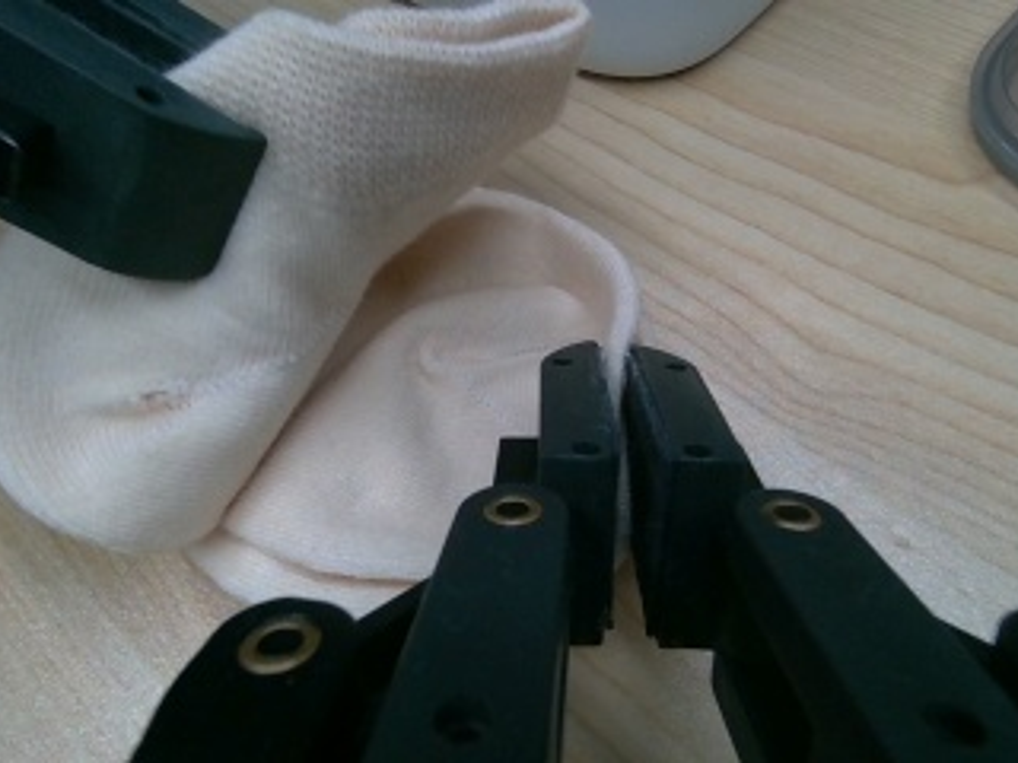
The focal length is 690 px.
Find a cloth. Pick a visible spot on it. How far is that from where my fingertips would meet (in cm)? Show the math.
Where the fingertips would meet: pixel (610, 421), depth ~ 11.2 cm
Cloth: pixel (249, 418), depth ~ 8.8 cm
Ahead = object depth - fingertip depth = 8.8 - 11.2 = -2.4 cm
Right of the fingertips ~ -4.8 cm
Down from the fingertips ~ -0.2 cm
Total distance = sqrt(ahead**2 + right**2 + down**2) = sqrt((-2.4)**2 + (-4.8)**2 + (-0.2)**2) = 5.4 cm
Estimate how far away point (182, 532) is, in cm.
9.4
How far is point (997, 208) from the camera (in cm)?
13.8
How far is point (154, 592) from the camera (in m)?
0.107
